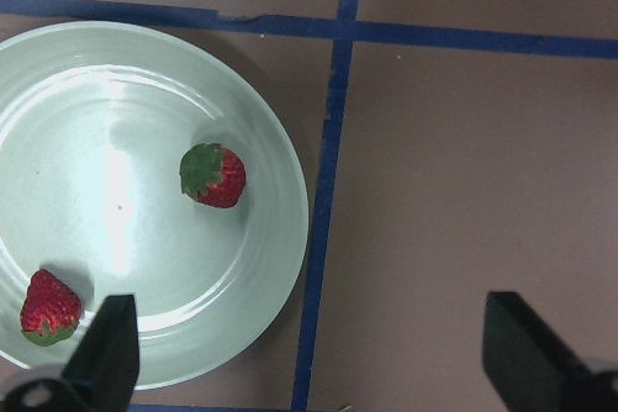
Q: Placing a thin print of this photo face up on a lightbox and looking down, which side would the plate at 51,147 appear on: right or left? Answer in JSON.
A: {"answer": "left"}
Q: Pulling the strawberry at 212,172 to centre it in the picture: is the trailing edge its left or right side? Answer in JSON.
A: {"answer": "left"}
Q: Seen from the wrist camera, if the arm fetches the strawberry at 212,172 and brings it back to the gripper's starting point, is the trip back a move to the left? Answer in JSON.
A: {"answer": "no"}
